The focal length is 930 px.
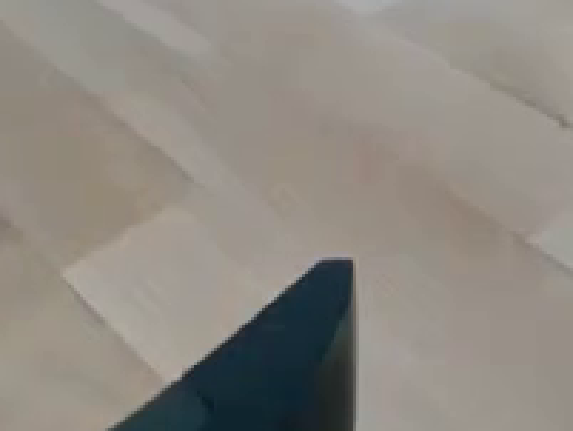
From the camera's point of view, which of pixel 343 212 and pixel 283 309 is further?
pixel 343 212

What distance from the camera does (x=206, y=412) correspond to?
0.227 feet

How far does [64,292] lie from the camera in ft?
0.819

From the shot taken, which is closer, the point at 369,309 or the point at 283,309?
the point at 283,309

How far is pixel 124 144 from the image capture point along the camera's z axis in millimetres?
292

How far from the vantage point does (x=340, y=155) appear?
28.0 cm

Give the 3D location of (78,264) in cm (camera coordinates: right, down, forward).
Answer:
(-5.5, 1.3, 25.7)

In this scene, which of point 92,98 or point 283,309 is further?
point 92,98

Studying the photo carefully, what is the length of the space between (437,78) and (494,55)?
2.4 centimetres

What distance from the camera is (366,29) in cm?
32.8

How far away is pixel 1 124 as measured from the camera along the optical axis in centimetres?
30.5

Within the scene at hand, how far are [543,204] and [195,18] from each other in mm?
155

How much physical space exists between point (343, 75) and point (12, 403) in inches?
5.83

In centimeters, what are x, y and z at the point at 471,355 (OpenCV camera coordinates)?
(4.5, 3.4, 22.2)

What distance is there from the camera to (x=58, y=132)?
0.984 ft

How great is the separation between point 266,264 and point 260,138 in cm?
5.3

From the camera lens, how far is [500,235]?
0.249m

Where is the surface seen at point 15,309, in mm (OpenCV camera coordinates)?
(-68, 24, 247)

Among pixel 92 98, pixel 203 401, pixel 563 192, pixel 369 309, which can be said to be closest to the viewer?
pixel 203 401

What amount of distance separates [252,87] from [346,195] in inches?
2.49

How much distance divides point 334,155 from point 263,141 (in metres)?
0.023

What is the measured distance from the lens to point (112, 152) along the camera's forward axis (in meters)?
0.290

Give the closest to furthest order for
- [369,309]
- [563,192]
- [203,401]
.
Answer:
[203,401]
[369,309]
[563,192]
